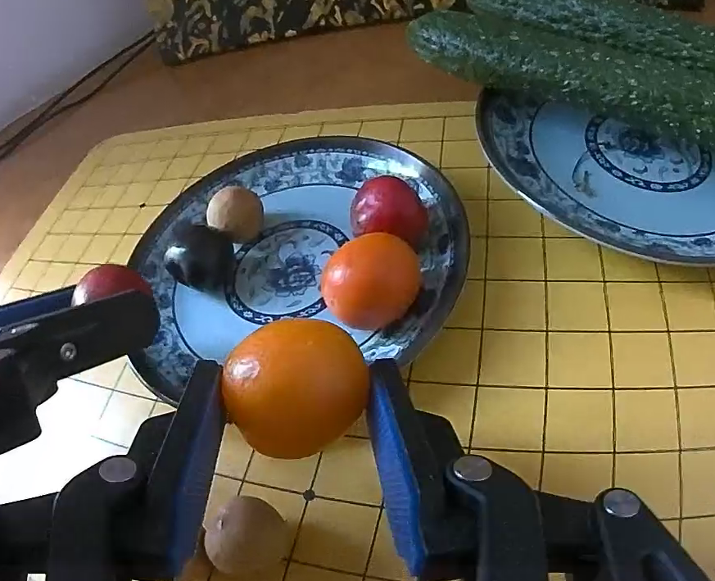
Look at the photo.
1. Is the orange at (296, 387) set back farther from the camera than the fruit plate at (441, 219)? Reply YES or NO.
NO
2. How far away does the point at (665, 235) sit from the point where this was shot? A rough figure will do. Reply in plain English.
The camera is separated from the point at (665, 235) by 174 mm.
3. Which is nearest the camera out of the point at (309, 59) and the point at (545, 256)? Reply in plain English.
Comparing the point at (309, 59) and the point at (545, 256), the smaller distance from the camera belongs to the point at (545, 256).
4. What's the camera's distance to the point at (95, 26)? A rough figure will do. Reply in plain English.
The camera is separated from the point at (95, 26) by 427 mm.
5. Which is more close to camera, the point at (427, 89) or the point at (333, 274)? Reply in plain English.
In the comparison between the point at (427, 89) and the point at (333, 274), the closer to the camera is the point at (333, 274).
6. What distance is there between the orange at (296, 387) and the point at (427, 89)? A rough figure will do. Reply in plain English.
Taking depth into account, the orange at (296, 387) and the point at (427, 89) are 239 mm apart.
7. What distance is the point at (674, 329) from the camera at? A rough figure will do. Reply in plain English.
From the viewpoint of this photo, the point at (674, 329) is 157 mm away.
